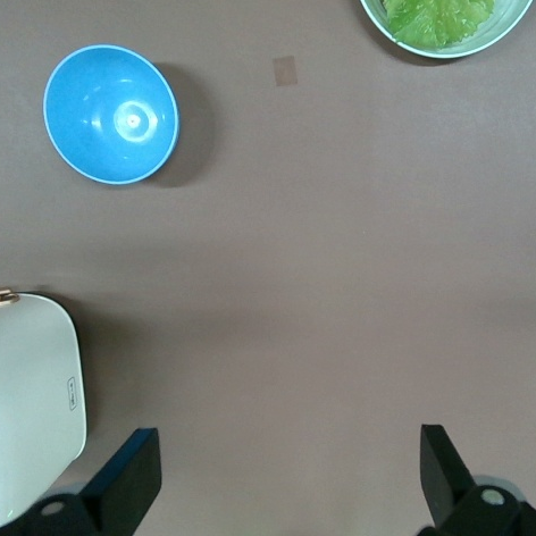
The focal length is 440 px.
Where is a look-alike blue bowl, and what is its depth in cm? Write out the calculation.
Location: (109, 114)
Opposite edges: (65, 160), (157, 68)
Apparent span = √((157 − 65)² + (160 − 68)²) = 130 px
Physical span ≈ 13.6 cm
Distance from the camera = focal length × physical span ÷ apparent span = 440 × 13.6 ÷ 130 = 46.0 cm
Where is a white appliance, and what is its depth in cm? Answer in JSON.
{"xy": [15, 412], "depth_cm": 43.5}
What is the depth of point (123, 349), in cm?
55.7
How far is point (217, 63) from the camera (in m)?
0.483
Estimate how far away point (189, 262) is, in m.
0.532
